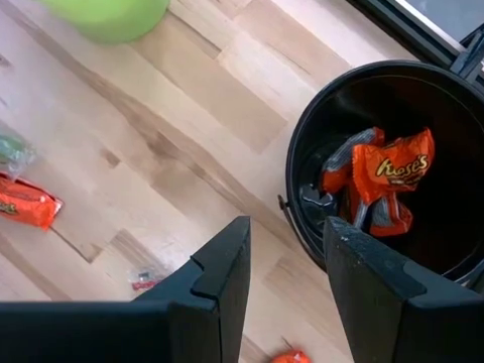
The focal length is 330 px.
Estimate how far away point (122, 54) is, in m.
0.32
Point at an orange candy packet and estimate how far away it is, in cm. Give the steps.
Pixel: (16, 200)
Endpoints: (4, 216), (17, 179)
Size in pixels = √((17 − 4)² + (216 − 179)²) = 39 px
True size ≈ 3.3 cm
Distance from the camera = focal length × true size ÷ size in pixels = 330 × 3.3 ÷ 39 = 27.9 cm
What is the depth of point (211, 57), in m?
0.32
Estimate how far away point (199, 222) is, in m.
0.30
